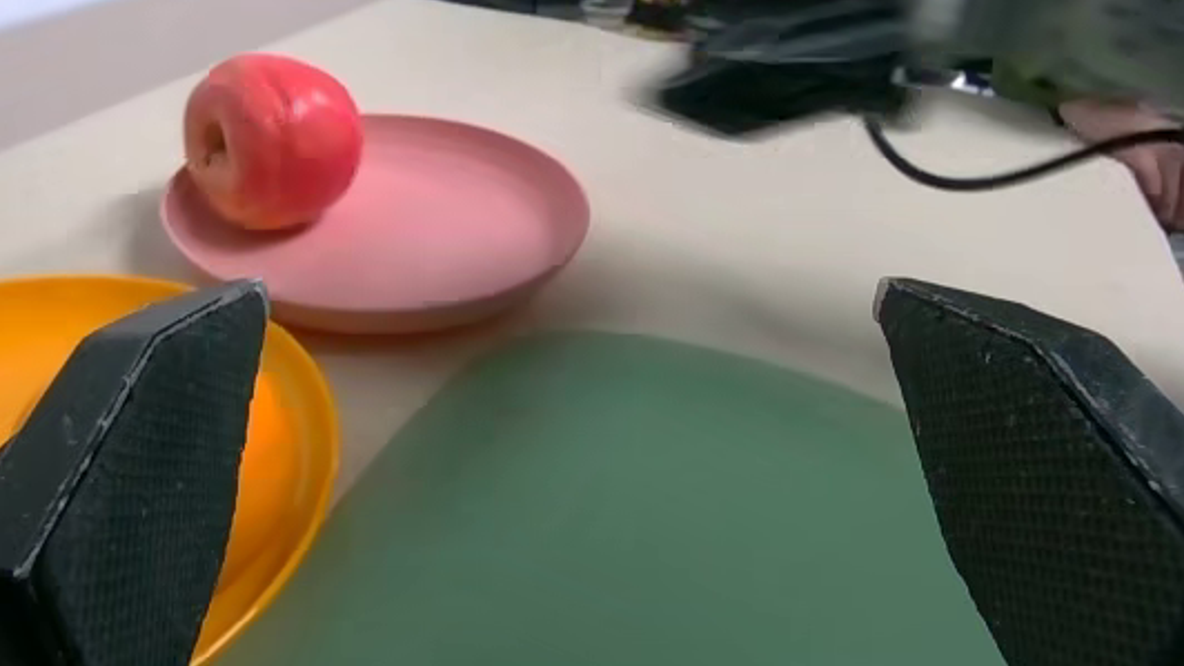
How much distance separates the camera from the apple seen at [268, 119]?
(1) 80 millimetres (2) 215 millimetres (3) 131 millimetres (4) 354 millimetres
4
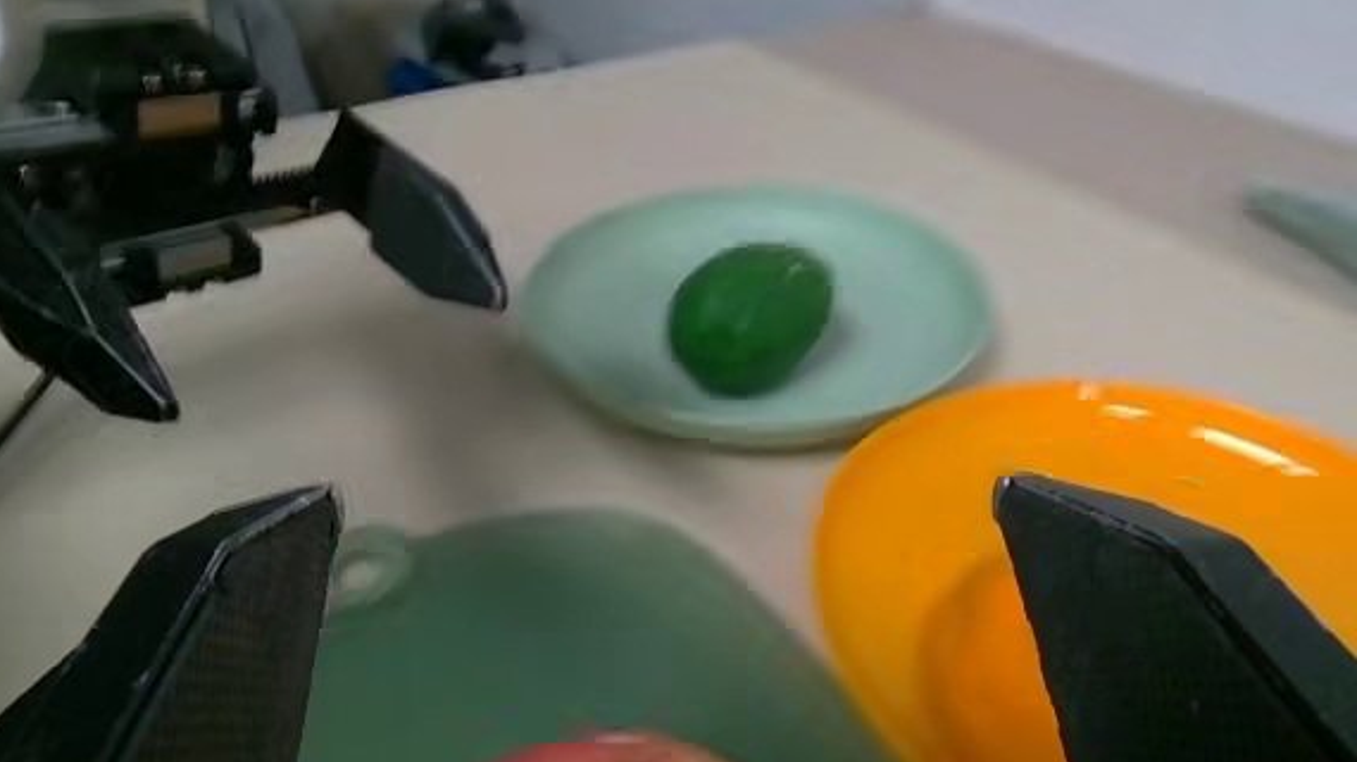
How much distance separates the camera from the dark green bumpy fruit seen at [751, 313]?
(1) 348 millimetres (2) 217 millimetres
1
